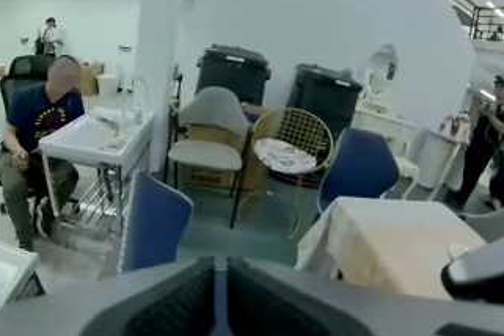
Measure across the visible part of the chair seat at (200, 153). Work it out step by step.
Physical size: about 41.7 cm
Endpoints: (171, 148), (240, 160)
Size in pixels = sqrt((240 - 171)^2 + (160 - 148)^2) = 70 px
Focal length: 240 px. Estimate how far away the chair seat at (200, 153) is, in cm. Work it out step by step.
Depth = focal length * physical size / size in pixels = 240 * 41.7 / 70 = 143.0 cm
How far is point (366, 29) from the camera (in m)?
2.266
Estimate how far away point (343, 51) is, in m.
2.360
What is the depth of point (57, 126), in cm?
131.6
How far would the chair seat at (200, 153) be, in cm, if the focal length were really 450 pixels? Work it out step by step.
Depth = focal length * physical size / size in pixels = 450 * 41.7 / 70 = 268.1 cm
